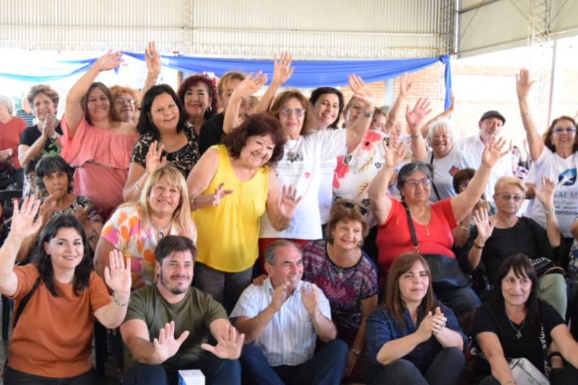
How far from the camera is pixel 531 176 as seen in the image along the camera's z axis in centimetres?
538

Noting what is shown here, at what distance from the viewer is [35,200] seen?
10.7 ft

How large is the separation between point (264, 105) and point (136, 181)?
80 cm

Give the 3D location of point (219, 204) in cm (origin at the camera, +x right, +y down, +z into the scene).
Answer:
(-34, 6, 397)

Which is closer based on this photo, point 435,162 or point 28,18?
point 435,162

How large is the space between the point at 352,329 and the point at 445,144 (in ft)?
6.04

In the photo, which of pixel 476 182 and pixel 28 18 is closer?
pixel 476 182

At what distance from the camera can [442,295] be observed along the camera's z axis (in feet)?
14.6

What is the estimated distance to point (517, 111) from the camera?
18.3m

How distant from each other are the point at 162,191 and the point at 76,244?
0.54 m

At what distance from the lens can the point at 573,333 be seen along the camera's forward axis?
4031 mm

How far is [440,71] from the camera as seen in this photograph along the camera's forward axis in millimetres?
16992

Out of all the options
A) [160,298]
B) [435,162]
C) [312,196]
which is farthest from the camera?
[435,162]

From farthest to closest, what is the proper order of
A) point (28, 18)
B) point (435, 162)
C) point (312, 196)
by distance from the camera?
1. point (28, 18)
2. point (435, 162)
3. point (312, 196)

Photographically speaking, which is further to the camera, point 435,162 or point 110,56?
point 435,162

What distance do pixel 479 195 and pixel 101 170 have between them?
6.82 ft

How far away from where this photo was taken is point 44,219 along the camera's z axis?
4504mm

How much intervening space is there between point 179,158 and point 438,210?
58.0 inches

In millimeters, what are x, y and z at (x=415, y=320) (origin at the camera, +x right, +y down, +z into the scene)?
(594, 599, 3841)

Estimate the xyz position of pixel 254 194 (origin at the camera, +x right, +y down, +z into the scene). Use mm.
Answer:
(-171, 14, 4065)

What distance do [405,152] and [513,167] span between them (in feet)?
7.30

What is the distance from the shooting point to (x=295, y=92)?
427 centimetres

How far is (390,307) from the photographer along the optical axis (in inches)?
151
